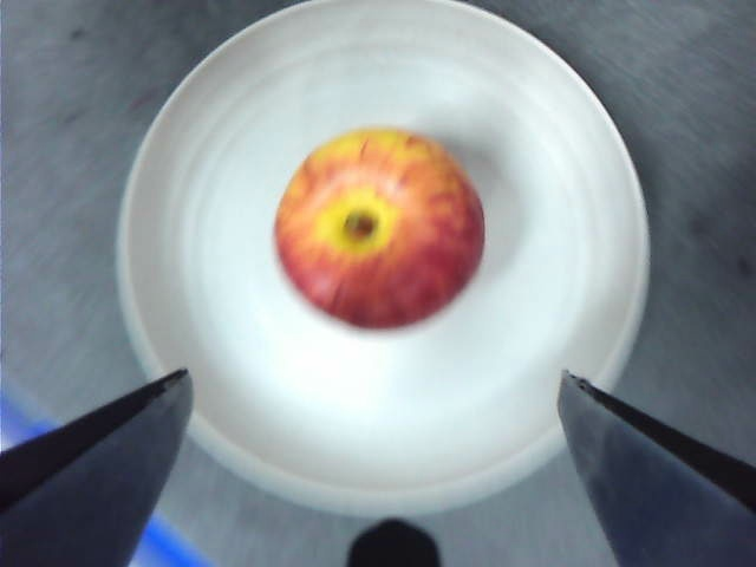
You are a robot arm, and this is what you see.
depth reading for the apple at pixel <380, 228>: 16 centimeters
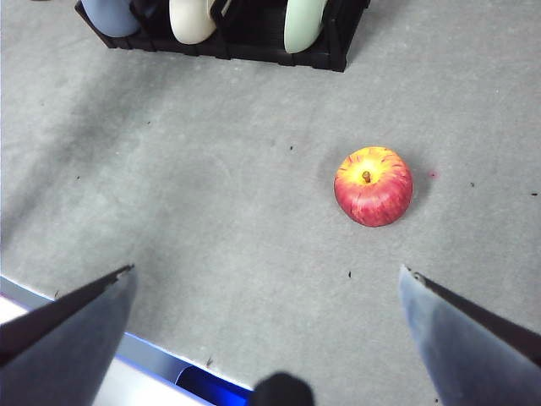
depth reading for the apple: 34 centimeters
